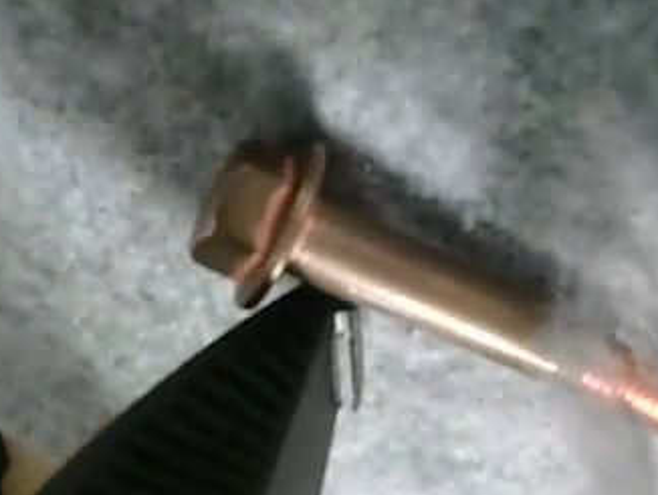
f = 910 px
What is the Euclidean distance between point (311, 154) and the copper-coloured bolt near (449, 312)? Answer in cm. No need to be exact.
3

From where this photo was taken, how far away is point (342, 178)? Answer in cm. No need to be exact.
11

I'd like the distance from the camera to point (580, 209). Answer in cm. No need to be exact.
11

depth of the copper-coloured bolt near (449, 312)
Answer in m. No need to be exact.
0.11

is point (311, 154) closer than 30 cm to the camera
Yes.

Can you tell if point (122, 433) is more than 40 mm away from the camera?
Yes.

